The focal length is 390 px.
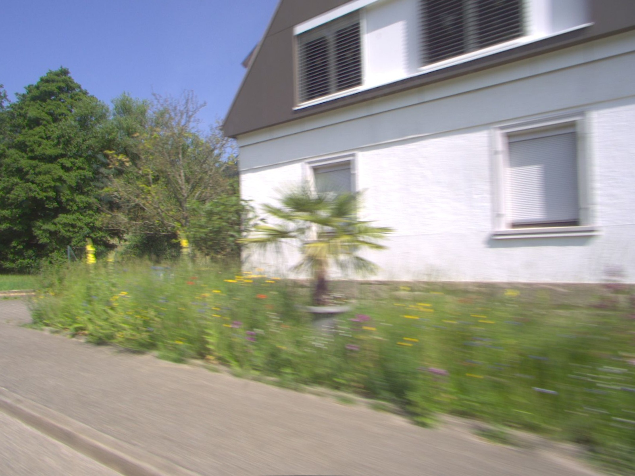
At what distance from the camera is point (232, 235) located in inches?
361

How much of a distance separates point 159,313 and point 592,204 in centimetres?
644

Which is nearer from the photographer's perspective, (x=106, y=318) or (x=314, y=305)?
(x=314, y=305)

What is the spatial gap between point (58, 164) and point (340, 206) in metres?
40.8

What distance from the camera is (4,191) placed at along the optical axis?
1414 inches

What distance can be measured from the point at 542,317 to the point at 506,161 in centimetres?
305

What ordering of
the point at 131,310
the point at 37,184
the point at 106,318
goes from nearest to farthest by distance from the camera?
1. the point at 131,310
2. the point at 106,318
3. the point at 37,184

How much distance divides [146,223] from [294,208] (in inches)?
584

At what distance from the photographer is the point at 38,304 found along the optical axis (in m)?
6.81

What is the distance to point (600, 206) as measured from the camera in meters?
5.87

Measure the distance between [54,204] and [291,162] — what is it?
136ft

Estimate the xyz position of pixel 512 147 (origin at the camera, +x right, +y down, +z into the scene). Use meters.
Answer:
(3.24, -1.45, 6.65)

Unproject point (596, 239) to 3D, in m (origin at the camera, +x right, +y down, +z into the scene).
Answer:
(4.09, 0.02, 5.87)

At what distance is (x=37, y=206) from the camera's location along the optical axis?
38.7m

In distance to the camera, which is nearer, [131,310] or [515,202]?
[131,310]

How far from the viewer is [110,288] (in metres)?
5.83

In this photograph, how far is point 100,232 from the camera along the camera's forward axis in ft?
133

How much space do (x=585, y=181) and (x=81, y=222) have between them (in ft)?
143

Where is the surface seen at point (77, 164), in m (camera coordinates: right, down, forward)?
(-25.41, -7.43, 40.47)

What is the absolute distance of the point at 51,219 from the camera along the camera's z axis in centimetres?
3791

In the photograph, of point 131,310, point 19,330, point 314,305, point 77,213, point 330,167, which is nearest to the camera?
point 314,305

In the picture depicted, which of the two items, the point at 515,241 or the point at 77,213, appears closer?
the point at 515,241

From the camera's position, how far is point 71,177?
38.0 m
